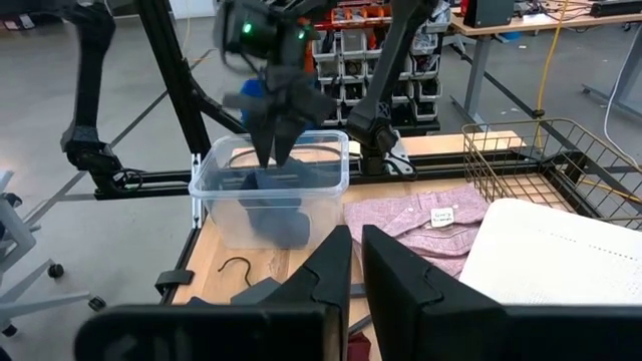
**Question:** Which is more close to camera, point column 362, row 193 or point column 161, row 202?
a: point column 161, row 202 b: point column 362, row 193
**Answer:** b

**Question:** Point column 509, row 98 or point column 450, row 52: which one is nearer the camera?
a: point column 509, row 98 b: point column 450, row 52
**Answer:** a

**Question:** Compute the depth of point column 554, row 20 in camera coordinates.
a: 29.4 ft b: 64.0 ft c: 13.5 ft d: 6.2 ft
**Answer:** d

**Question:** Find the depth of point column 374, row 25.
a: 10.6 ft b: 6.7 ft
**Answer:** b

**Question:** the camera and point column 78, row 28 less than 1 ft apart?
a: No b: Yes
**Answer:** a

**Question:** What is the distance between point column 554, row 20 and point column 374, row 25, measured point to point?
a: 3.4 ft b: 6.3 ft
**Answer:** a

